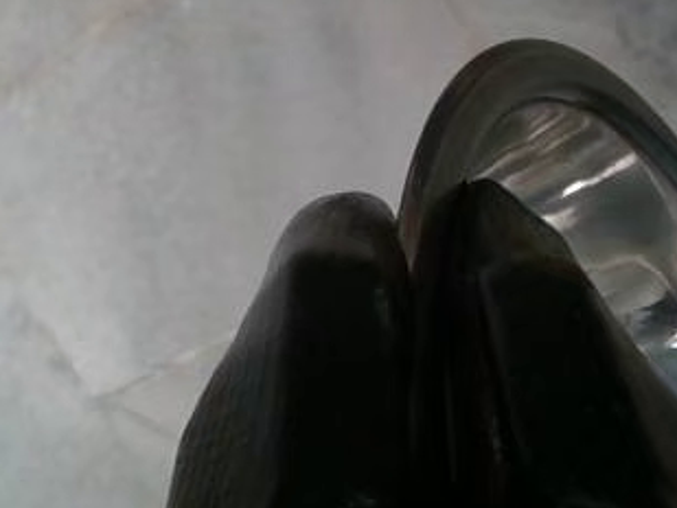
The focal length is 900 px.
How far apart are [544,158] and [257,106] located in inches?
20.85

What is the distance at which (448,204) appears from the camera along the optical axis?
0.09 metres

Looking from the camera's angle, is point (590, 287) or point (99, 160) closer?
point (590, 287)

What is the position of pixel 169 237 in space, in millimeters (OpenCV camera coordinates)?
(-129, -13, 684)

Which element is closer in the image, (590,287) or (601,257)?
(590,287)

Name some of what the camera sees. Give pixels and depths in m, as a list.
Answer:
- steel bowl (667, 296): 0.179 m

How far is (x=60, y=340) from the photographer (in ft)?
2.29

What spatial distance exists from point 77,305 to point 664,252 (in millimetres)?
584

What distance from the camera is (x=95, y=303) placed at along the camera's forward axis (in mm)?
693

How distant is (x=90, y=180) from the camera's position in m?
0.69

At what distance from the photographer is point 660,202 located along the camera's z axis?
172 millimetres

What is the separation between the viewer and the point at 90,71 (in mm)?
686

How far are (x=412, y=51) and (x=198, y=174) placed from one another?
0.19 meters

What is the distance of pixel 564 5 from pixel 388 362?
0.63 m

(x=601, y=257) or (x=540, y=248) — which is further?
(x=601, y=257)

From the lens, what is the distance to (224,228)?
2.226 ft

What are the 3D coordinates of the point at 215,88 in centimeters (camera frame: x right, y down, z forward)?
(-9.4, -12.7, 67.5)

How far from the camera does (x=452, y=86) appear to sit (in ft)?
0.41
